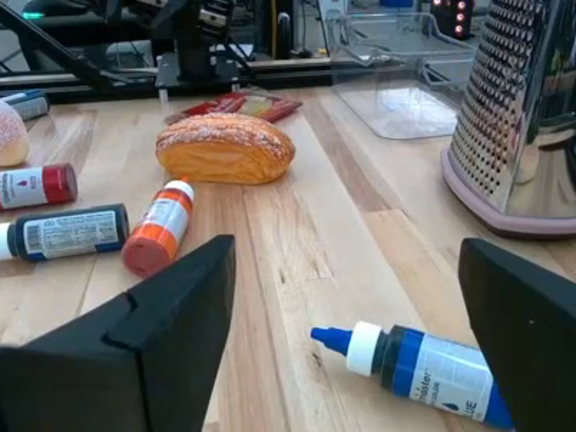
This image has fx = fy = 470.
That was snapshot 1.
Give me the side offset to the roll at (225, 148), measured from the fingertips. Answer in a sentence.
The horizontal offset in the image from the tool tip to the roll at (225, 148) is 0.087 m left.
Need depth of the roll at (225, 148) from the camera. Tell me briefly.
The roll at (225, 148) sits 0.440 m from the camera.
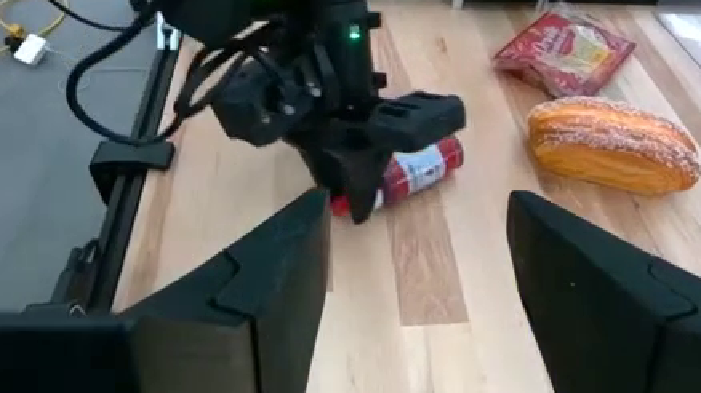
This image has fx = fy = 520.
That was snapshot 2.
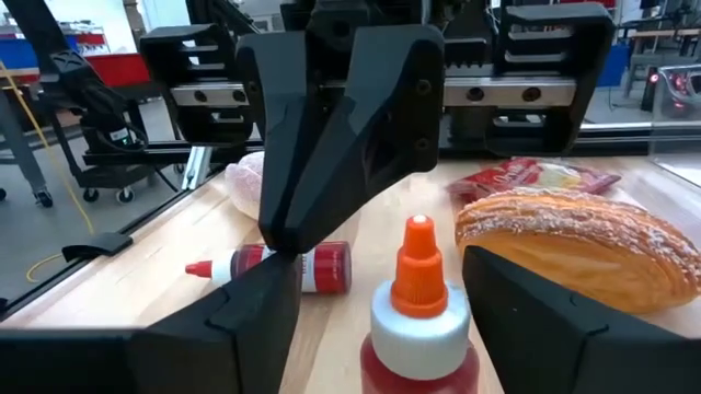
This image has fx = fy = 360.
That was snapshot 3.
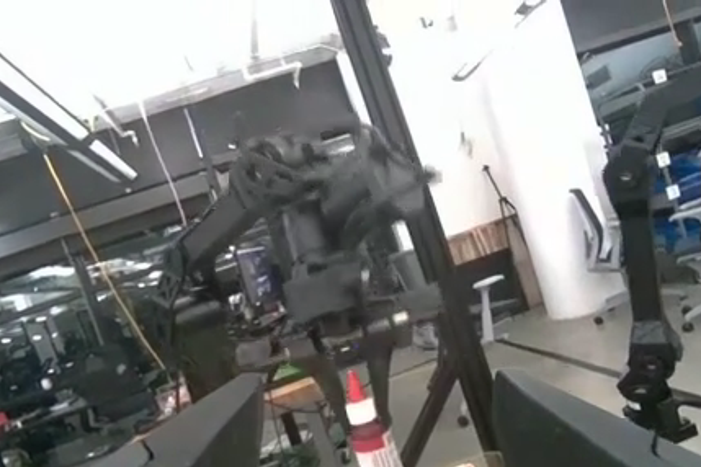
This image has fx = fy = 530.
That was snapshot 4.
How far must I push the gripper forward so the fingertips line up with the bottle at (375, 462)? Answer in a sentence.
The remaining forward travel before the fingers are even with the bottle at (375, 462) is 0.268 m.
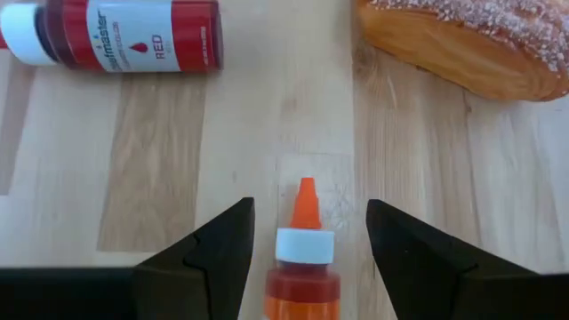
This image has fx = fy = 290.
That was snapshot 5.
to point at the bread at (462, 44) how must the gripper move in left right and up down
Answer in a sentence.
Depth aside, aligning with the bread at (462, 44) needs a move of 0.083 m right and 0.060 m up.
